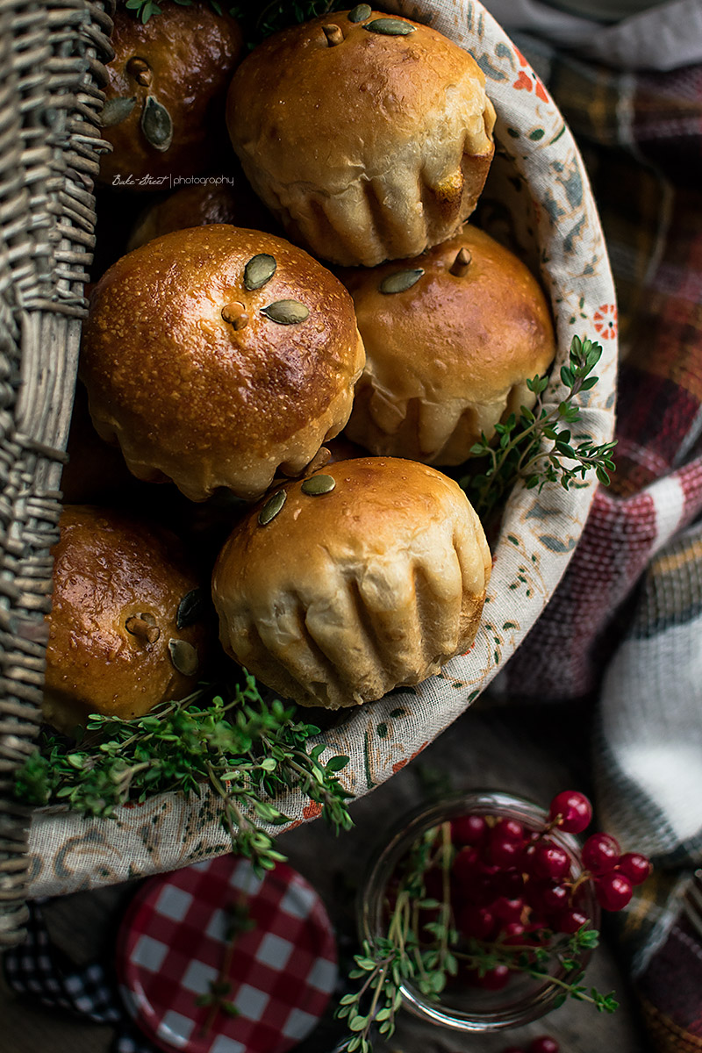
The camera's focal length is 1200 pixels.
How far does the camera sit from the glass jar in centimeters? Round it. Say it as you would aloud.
Forty-two centimetres
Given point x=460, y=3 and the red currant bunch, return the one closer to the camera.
Point x=460, y=3
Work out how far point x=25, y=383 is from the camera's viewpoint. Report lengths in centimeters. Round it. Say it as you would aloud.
Twenty-seven centimetres
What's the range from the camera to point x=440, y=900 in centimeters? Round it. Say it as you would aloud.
Forty-two centimetres
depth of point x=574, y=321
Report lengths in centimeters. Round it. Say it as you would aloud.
Thirty-five centimetres
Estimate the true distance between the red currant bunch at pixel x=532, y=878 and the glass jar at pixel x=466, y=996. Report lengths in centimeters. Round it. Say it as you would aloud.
Six centimetres
